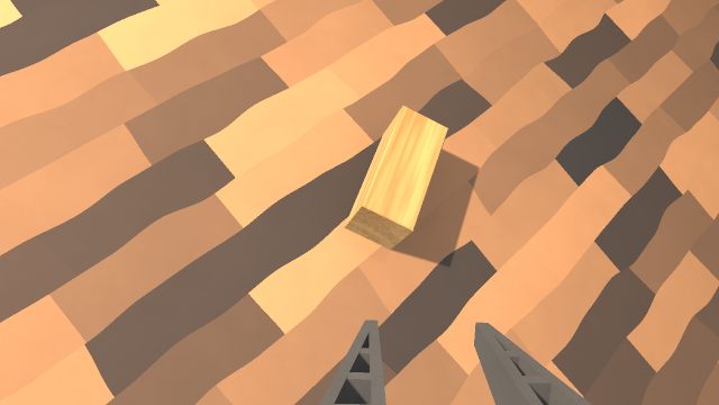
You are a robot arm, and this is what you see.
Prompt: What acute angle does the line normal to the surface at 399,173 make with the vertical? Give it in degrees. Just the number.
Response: 0

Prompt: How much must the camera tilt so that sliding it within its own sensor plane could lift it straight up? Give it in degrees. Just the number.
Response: 63

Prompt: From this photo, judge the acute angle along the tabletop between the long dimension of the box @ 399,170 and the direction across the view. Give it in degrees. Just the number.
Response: 69

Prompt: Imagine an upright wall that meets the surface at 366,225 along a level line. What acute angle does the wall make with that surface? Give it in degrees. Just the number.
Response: 0

